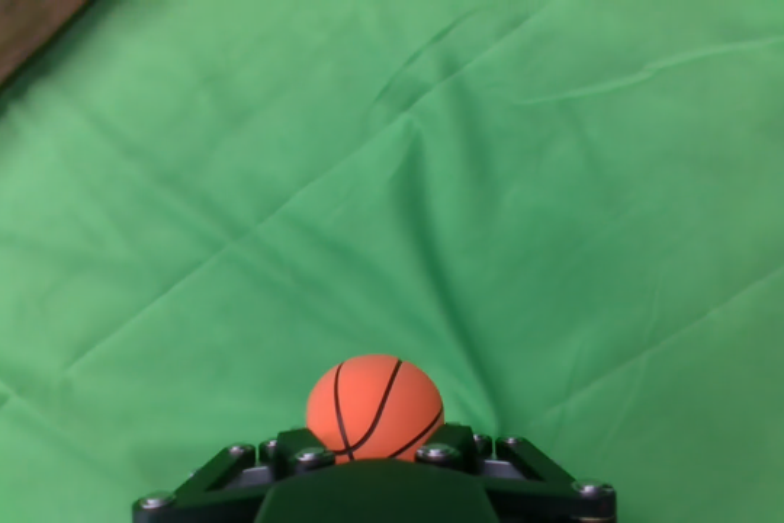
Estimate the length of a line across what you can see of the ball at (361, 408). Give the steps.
True size: about 3.4 cm
Edges: (306, 411), (442, 405)
Apparent size = sqrt((442 - 306)^2 + (411 - 405)^2) = 136 px
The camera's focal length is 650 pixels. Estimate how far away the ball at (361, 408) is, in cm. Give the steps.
Distance from the camera = focal length * true size / apparent size = 650 * 3.4 / 136 = 16.2 cm
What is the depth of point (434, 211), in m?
0.353
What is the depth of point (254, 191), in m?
0.367
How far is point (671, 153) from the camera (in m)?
0.334
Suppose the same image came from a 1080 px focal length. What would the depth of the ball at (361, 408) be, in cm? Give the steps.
Distance from the camera = focal length * true size / apparent size = 1080 * 3.4 / 136 = 27.0 cm
